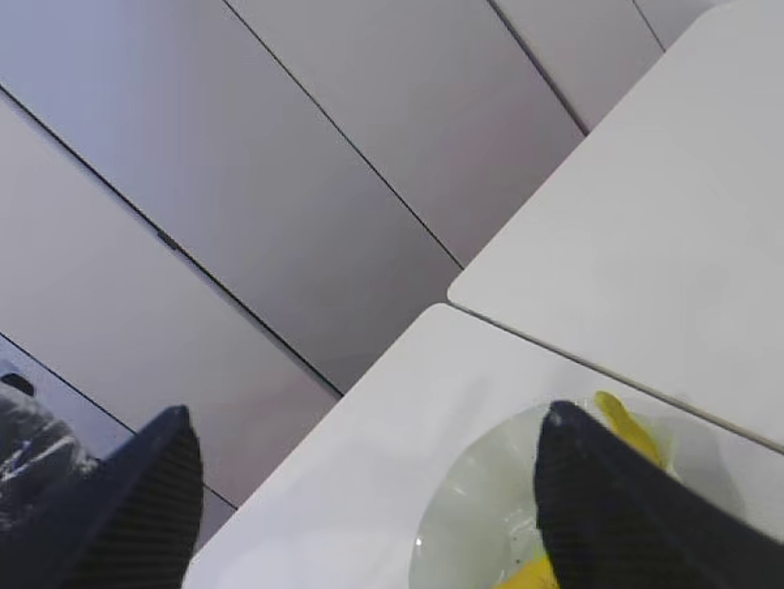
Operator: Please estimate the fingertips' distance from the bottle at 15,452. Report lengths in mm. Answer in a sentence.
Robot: I estimate 185 millimeters.
